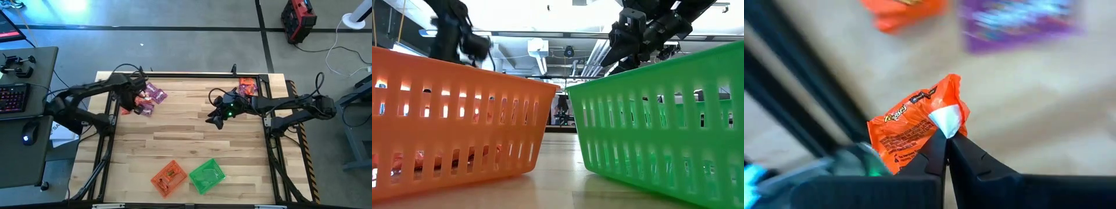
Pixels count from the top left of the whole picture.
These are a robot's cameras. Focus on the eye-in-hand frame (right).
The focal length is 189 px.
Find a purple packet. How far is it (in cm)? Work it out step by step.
Pixel: (1017, 20)
Edges: (963, 26), (1079, 26)
Size in the image = 1079 - 963 = 116 px
Real size ≈ 9.4 cm
Distance = focal length × real size / size in the image = 189 × 9.4 / 116 = 15.3 cm
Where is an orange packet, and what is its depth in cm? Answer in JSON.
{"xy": [913, 129], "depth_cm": 10.8}
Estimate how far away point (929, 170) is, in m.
0.061
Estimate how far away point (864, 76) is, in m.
0.184
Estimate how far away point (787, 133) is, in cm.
20.3
